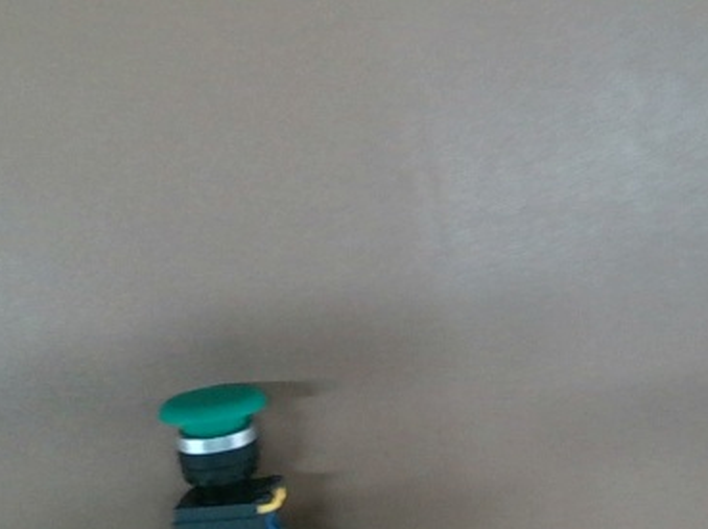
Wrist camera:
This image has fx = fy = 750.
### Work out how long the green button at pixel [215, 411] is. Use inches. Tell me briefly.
Measured along its longest side, the green button at pixel [215, 411] is about 1.4 in.

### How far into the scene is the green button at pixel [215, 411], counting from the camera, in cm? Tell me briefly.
The distance from the camera to the green button at pixel [215, 411] is 26.0 cm.

